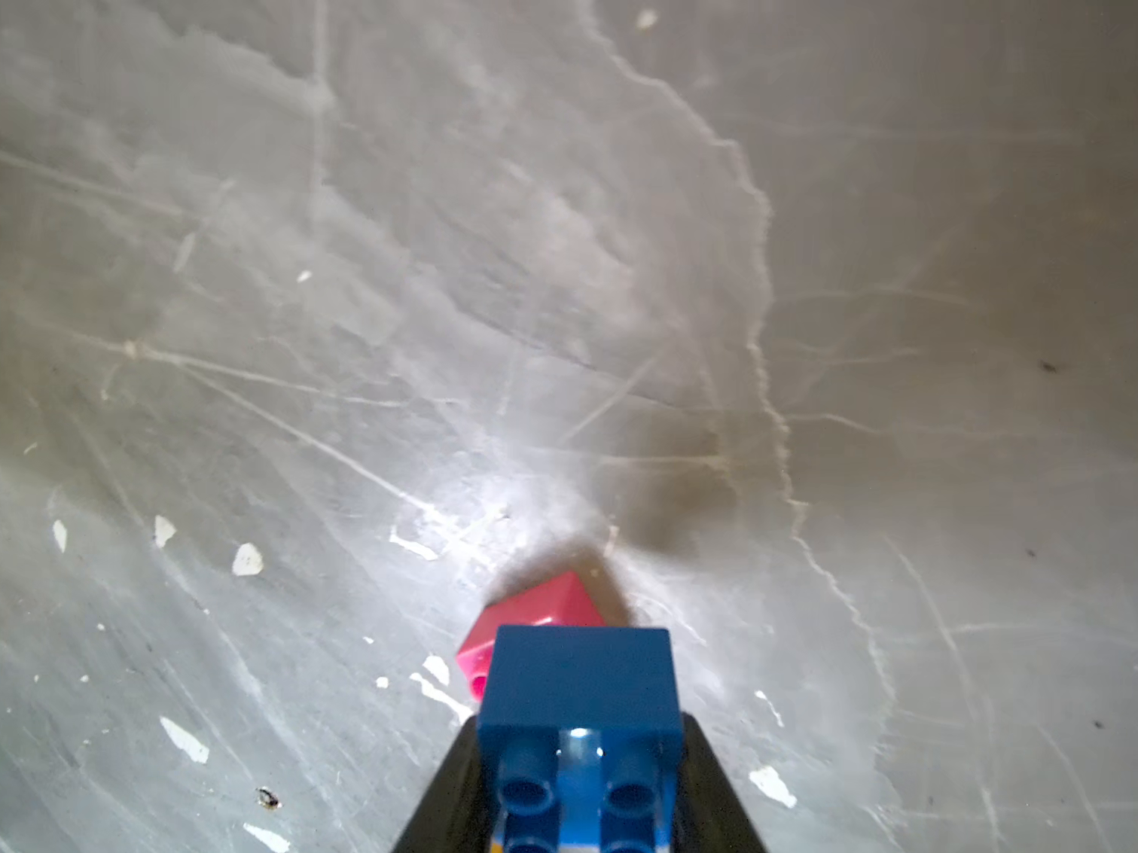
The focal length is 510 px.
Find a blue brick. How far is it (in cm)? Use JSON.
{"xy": [582, 738], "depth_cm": 7.6}
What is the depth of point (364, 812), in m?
0.18
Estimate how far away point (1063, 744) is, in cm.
12.6
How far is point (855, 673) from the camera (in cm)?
13.1
